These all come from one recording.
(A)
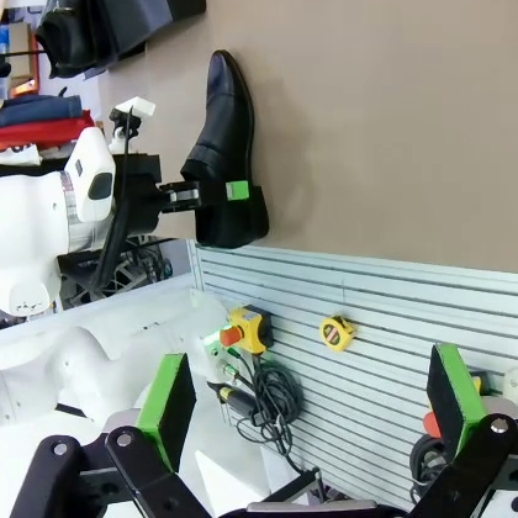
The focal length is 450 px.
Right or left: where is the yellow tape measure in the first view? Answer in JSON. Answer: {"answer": "right"}
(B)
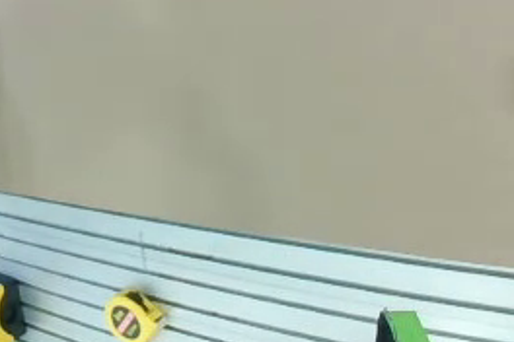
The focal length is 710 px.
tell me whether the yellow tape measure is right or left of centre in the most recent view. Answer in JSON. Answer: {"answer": "left"}
